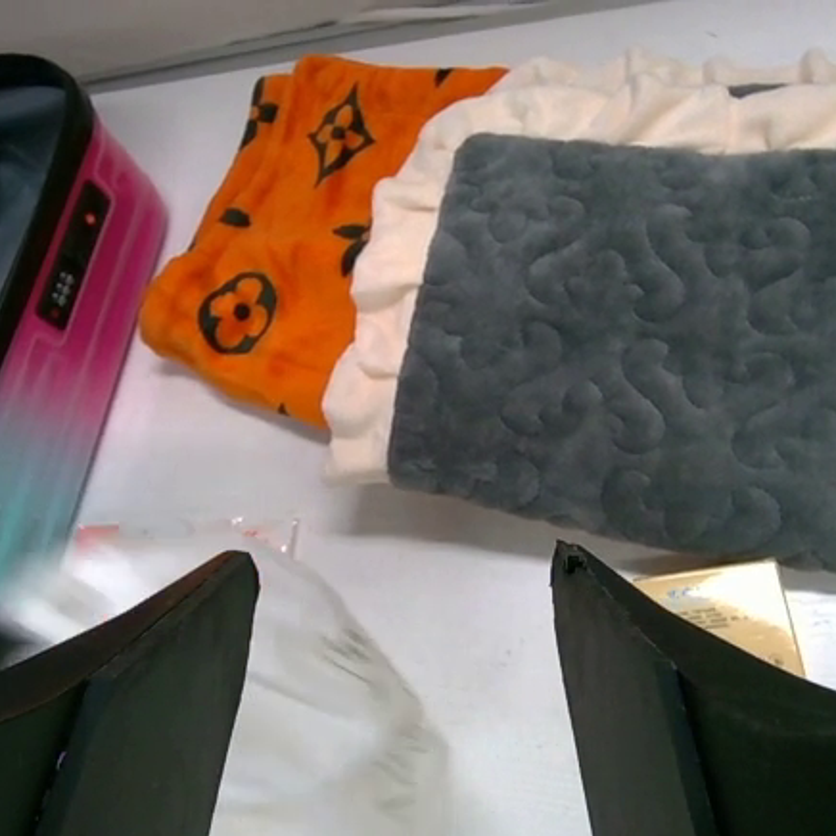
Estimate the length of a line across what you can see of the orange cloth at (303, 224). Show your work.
Actual size ≈ 24.0 cm
Opposite edges: (220, 387), (384, 68)
Apparent size = √((384 − 220)² + (387 − 68)²) = 359 px
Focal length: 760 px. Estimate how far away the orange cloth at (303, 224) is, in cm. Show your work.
Depth = focal length × actual size / apparent size = 760 × 24.0 / 359 = 50.8 cm
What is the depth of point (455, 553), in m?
0.42
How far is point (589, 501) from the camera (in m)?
0.35
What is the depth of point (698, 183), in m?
0.36
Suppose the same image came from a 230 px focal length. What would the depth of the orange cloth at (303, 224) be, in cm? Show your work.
Depth = focal length × actual size / apparent size = 230 × 24.0 / 359 = 15.4 cm
